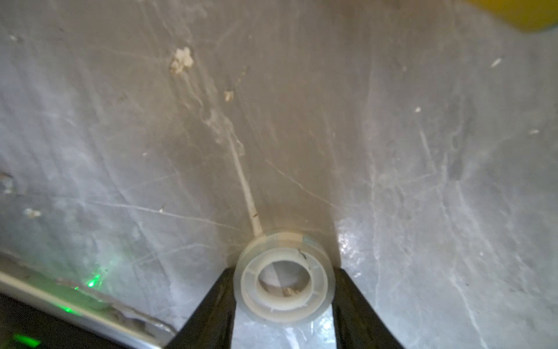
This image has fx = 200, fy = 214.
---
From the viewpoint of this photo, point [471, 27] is seven centimetres away.
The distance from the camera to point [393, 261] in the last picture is nine centimetres.
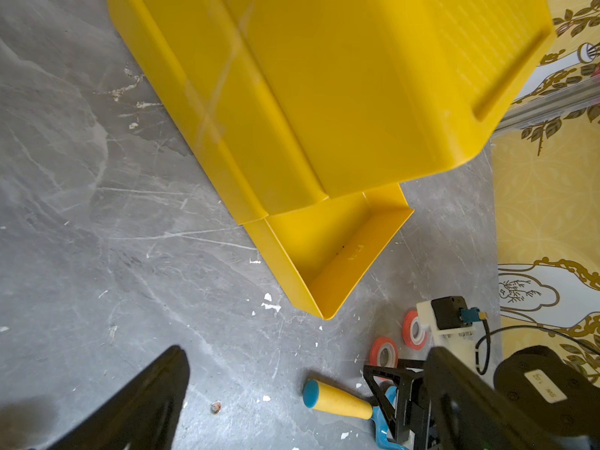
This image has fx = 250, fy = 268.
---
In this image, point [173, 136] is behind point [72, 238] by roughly four centimetres.
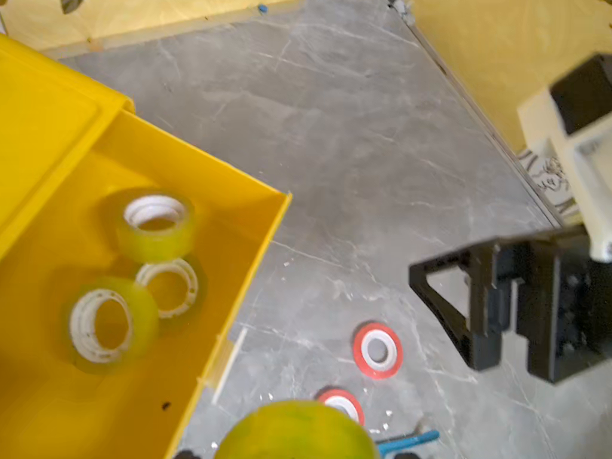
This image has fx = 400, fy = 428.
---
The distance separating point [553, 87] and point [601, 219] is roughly seven centimetres.
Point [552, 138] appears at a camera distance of twenty-two centimetres.
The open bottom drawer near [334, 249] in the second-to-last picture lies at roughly thirty-three centimetres from the camera.
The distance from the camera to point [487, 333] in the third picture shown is twenty-one centimetres.
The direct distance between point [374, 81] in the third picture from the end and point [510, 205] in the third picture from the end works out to eight centimetres.
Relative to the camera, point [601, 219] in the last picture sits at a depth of twenty centimetres.
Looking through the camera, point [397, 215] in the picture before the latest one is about thirty-three centimetres away.
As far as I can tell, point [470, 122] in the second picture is eight centimetres from the camera.
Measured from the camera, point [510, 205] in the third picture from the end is nine centimetres away.
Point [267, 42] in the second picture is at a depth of eleven centimetres.
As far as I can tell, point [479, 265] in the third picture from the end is ten centimetres from the camera.
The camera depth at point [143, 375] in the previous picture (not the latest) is eight centimetres.
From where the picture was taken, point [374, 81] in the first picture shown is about seven centimetres away.
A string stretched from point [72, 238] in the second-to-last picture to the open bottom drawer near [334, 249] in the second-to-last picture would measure twenty-six centimetres.
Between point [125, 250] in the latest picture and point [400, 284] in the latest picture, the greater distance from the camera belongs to point [400, 284] in the latest picture.
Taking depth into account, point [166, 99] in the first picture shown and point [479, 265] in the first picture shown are sixteen centimetres apart.
